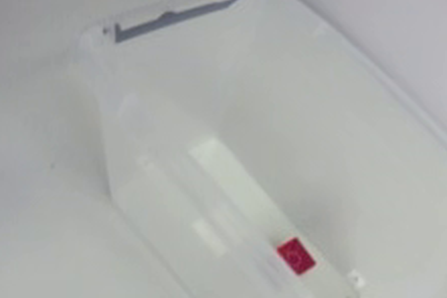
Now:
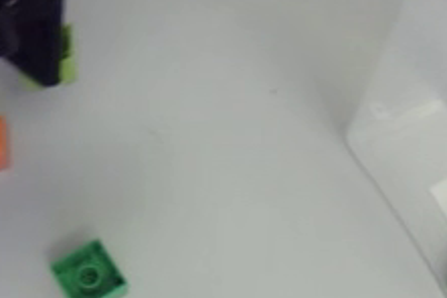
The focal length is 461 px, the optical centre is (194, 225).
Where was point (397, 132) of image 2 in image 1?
[133, 190]
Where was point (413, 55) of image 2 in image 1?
[116, 132]
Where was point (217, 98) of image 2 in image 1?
[6, 180]
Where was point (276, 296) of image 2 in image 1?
out of view
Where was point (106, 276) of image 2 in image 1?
out of view
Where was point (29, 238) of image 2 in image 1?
out of view
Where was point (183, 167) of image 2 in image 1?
out of view
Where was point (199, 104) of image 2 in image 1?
out of view
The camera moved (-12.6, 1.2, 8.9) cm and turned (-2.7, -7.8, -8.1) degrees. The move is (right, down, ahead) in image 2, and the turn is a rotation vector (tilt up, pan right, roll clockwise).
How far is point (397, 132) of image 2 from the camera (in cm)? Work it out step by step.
In image 1: (133, 190)
Lens distortion: too large to triangulate
Depth ≈ 27.8 cm
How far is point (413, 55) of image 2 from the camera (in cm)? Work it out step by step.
In image 1: (116, 132)
Lens distortion: too large to triangulate
Depth ≈ 22.9 cm
